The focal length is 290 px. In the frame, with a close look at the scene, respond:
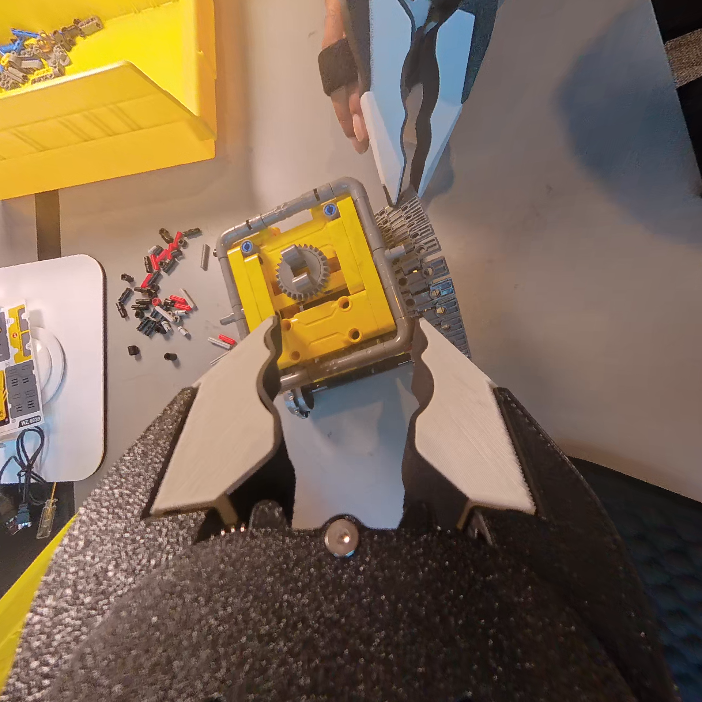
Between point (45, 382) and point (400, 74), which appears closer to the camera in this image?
point (400, 74)

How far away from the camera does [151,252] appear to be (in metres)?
0.29

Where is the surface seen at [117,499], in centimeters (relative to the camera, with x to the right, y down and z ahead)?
(-4.9, 3.1, 6.1)

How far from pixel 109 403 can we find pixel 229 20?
0.41 m

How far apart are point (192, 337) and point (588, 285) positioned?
0.34 m

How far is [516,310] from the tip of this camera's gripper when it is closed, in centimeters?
16.1

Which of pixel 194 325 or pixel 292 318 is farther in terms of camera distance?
pixel 194 325

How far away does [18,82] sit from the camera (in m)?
0.33

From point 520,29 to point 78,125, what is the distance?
38.1 cm

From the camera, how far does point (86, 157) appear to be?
27.4 centimetres

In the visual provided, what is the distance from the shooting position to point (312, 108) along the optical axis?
0.924 ft

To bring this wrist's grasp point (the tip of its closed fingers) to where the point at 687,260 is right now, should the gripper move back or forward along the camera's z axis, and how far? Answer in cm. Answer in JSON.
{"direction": "forward", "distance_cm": 6.9}

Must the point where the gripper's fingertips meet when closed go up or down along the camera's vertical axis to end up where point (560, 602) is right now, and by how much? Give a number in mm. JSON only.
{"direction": "down", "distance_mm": 53}

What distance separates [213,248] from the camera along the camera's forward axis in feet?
0.94

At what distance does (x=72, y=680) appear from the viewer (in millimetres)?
38

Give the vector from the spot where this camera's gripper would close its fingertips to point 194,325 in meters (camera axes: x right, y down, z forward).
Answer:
(-0.151, -0.010, 0.131)

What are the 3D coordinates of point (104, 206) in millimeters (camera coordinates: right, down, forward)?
(-260, -152, 310)

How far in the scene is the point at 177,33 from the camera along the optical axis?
0.31m

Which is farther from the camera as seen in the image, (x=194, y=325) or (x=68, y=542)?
(x=194, y=325)

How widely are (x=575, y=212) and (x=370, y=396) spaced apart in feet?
0.73

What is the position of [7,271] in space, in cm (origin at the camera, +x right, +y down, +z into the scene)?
(-37.1, -8.6, 31.8)

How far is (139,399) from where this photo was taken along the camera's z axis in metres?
0.28

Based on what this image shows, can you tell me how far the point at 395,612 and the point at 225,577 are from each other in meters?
0.03

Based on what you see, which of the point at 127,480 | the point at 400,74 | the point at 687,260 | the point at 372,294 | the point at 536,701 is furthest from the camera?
the point at 687,260

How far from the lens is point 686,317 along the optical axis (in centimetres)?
21.9

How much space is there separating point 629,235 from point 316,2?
0.36 m

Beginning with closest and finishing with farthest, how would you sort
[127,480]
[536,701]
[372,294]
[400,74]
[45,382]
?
[536,701], [127,480], [372,294], [400,74], [45,382]
